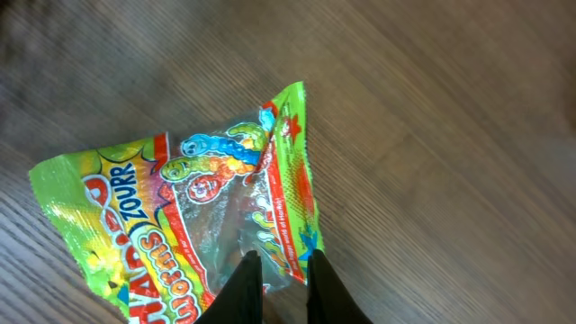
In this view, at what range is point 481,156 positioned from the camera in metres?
0.25

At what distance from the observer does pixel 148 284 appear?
0.628 feet

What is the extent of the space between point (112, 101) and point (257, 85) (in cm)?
10.1

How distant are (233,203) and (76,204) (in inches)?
3.83

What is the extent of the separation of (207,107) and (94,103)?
75mm

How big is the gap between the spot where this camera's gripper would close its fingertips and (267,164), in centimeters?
11.1

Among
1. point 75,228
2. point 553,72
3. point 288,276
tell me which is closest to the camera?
point 75,228

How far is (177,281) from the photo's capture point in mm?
194

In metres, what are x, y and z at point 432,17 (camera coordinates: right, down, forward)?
(0.121, -0.122, 0.243)

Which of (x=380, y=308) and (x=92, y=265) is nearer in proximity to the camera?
(x=92, y=265)

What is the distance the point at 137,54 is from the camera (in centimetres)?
20.2

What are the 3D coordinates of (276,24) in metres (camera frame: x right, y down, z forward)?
(-0.009, -0.104, 0.220)

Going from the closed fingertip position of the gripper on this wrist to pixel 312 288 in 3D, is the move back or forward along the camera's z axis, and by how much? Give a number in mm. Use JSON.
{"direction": "back", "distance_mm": 24}

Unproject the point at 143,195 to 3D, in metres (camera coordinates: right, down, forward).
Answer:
(-0.093, 0.021, 0.186)

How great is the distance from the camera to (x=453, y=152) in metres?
0.25

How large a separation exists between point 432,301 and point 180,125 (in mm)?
248

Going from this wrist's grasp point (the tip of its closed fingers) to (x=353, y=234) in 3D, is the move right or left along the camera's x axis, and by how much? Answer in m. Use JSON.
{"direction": "right", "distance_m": 0.052}

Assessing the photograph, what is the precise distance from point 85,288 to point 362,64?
25.9cm

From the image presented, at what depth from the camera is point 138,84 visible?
0.20m

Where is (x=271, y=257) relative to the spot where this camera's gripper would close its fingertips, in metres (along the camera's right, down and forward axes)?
(-0.012, 0.035, 0.116)

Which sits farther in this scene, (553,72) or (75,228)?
(553,72)

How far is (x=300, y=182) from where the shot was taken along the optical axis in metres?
0.21

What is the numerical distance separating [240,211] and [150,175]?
0.206 ft

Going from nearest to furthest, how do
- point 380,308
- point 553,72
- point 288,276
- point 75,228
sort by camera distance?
1. point 75,228
2. point 288,276
3. point 380,308
4. point 553,72

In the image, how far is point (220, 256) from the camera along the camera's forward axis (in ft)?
0.66

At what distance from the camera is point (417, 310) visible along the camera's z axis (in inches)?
9.55

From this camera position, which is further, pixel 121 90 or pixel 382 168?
pixel 382 168
